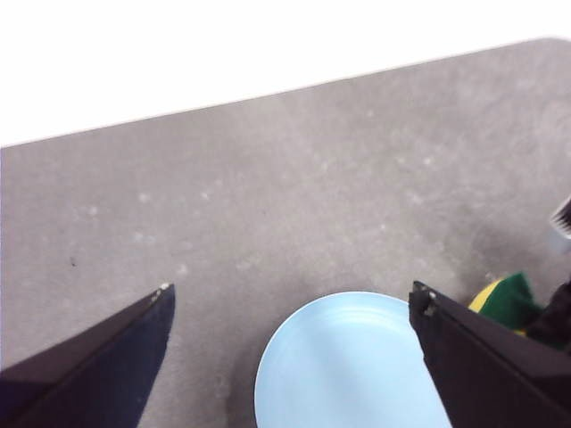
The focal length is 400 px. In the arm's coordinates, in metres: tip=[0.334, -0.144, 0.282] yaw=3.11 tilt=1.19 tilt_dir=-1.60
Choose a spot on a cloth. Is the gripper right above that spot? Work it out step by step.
Cloth: pixel (507, 301)
Spot straight below the gripper: below the image
Gap right in the image: about 0.198 m
Gap up in the image: about 0.142 m
Image right, in the arm's axes = (cos(yaw), sin(yaw)) = (cos(3.11), sin(3.11)) = (-1.000, 0.032)
Image up, in the arm's axes = (-sin(yaw), cos(yaw)) = (-0.032, -1.000)
Move = gap right * image right + gap up * image up = 0.198 * (-1.000, 0.032) + 0.142 * (-0.032, -1.000) = (-0.203, -0.136) m
Target = tip + move = (0.334, -0.144) + (-0.203, -0.136) = (0.131, -0.280) m
Distance to move = sqrt((-0.203)^2 + (-0.136)^2) = 0.244 m
Lined up (within 0.02 m)? 0.244 >= 0.02, so no
